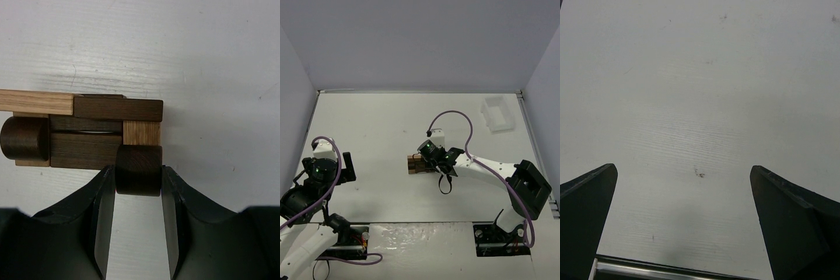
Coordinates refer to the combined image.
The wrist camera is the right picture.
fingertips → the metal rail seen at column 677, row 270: 9.7 inches
